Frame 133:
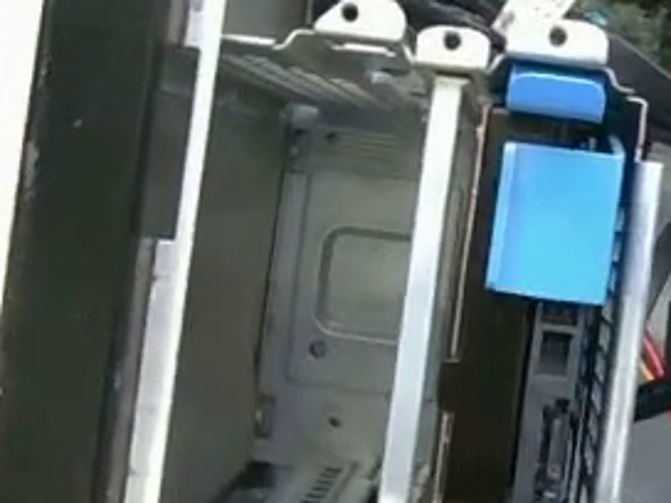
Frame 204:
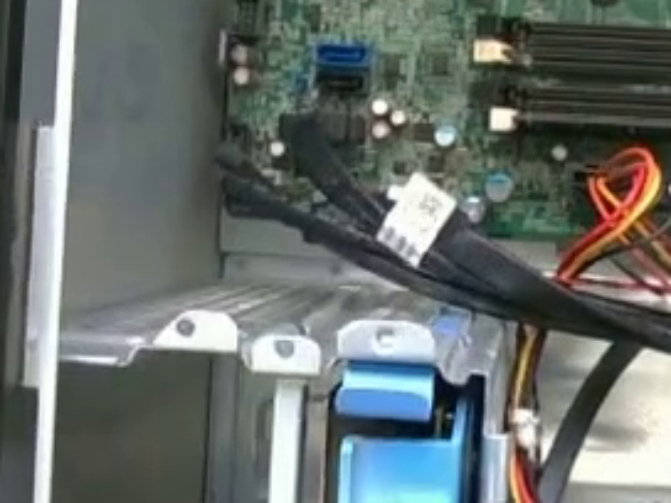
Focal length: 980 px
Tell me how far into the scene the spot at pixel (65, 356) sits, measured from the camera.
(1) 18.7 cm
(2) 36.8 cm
(1)
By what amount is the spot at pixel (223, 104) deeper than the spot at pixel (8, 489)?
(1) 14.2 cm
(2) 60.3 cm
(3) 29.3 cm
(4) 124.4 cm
(1)
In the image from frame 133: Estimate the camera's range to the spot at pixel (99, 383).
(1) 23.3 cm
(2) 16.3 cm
(2)
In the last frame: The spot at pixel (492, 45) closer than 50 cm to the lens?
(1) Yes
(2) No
(1)
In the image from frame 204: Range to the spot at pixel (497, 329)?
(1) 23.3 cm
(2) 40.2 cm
(1)
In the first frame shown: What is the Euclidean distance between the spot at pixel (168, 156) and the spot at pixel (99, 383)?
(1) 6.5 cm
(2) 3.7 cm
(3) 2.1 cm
(2)
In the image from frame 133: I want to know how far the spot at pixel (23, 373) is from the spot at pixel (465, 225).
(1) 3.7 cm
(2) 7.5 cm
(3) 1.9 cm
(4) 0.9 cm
(2)
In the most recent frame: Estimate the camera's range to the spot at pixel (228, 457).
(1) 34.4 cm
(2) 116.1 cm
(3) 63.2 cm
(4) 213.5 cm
(1)
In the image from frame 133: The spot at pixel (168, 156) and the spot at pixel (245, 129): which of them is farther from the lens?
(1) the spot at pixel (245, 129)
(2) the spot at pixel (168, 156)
(1)
